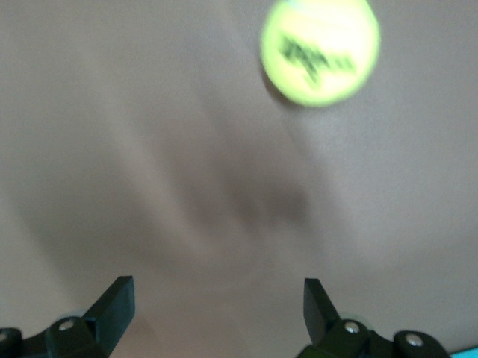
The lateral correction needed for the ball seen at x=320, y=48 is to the right.
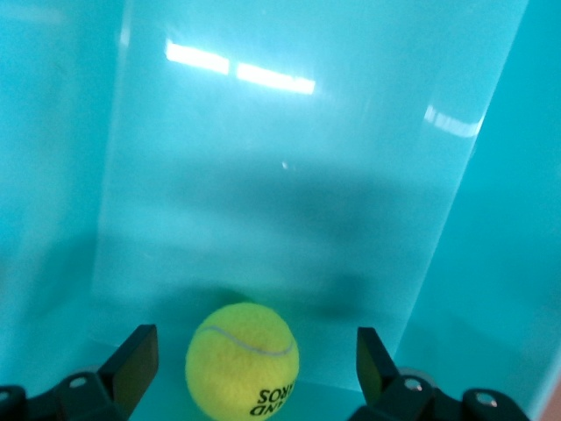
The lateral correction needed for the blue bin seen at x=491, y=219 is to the right.
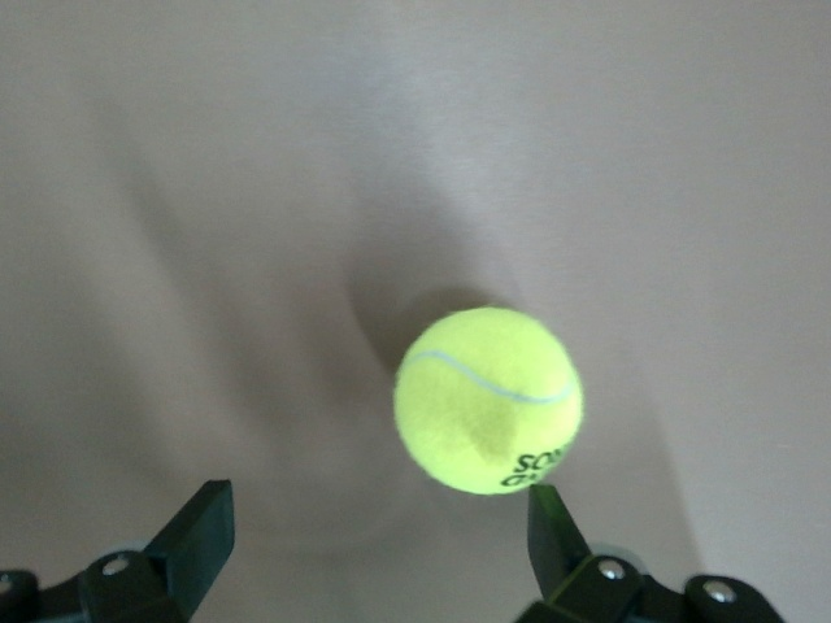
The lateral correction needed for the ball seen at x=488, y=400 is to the right.
